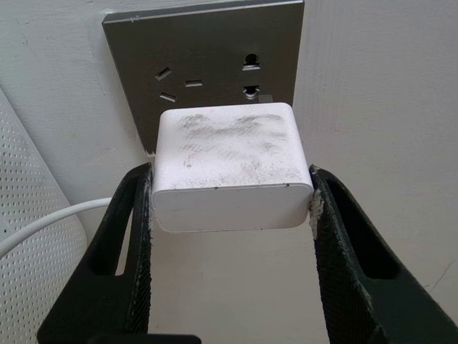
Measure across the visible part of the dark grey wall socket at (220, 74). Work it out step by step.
Actual span ≈ 7.8 cm
Opposite edges: (121, 84), (297, 67)
Apparent span = √((297 - 121)² + (84 - 67)²) = 177 px
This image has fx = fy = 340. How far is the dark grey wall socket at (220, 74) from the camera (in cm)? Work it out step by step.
Distance from the camera = focal length × actual span / apparent span = 340 × 7.8 / 177 = 15.0 cm
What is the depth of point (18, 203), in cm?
19.0
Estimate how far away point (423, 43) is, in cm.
14.3
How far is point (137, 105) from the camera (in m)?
0.16
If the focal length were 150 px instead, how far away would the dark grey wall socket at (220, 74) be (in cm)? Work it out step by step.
Distance from the camera = focal length × actual span / apparent span = 150 × 7.8 / 177 = 6.6 cm
